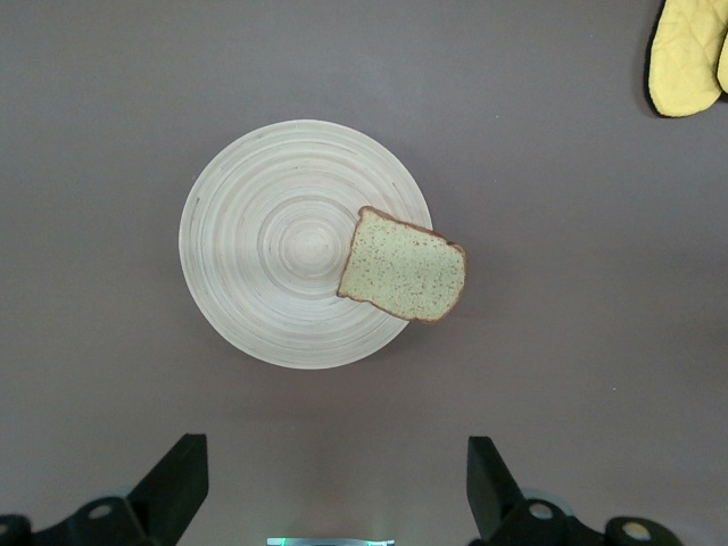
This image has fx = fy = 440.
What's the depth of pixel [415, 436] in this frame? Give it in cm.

From the viewpoint of this photo, pixel [415, 436] is 63.0 cm away.

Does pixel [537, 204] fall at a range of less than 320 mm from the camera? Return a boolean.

false

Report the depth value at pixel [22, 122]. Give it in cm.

Seen from the camera, pixel [22, 122] lies at a depth of 51.1 cm.

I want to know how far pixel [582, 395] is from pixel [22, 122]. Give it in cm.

Going straight from pixel [582, 395] to pixel [22, 122] covers 79.9 cm.

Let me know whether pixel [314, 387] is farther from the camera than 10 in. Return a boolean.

true

